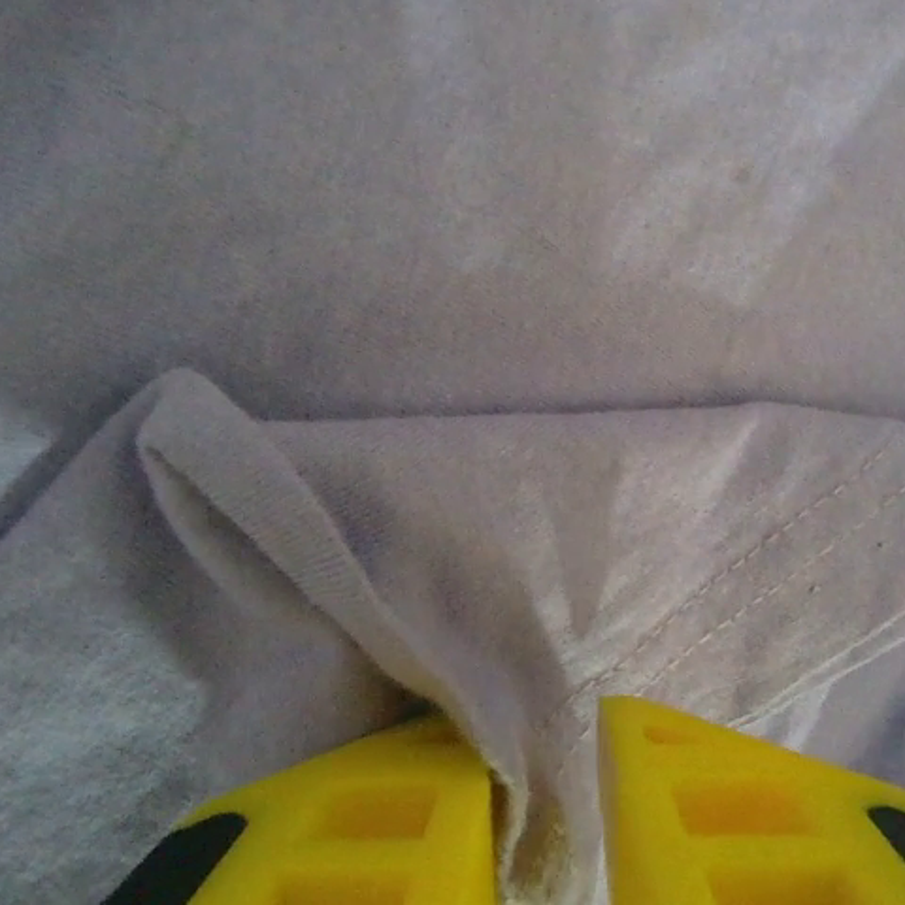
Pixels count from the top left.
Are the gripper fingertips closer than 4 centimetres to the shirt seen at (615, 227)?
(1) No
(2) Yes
(1) No
